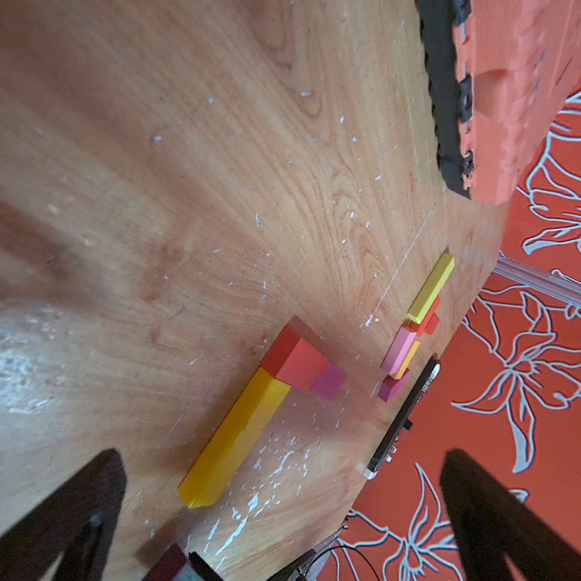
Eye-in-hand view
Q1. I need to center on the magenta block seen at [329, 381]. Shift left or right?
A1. right

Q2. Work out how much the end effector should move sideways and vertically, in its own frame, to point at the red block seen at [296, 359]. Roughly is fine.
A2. right 1 centimeter / down 5 centimeters

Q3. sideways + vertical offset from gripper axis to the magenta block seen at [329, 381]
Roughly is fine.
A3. right 4 centimeters / down 11 centimeters

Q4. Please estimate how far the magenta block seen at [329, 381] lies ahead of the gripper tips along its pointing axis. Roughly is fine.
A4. 15 centimeters

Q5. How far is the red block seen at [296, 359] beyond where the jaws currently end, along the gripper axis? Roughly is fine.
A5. 11 centimeters

